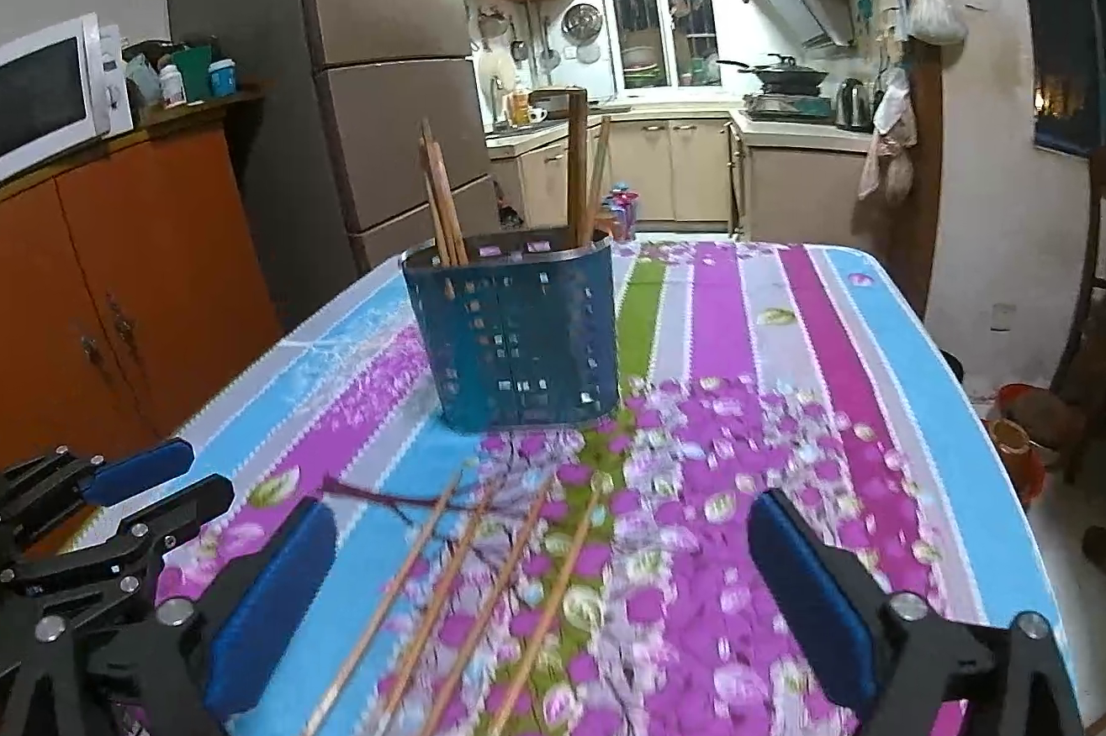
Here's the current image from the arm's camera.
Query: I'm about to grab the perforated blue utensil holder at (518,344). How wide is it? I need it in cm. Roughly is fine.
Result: roughly 14 centimetres
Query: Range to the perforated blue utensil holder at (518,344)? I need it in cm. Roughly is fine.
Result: That's 36 centimetres.
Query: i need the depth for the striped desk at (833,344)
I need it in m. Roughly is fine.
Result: It's roughly 0.45 metres from the lens.
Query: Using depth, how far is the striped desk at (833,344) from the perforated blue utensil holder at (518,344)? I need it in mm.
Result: Around 311 millimetres.
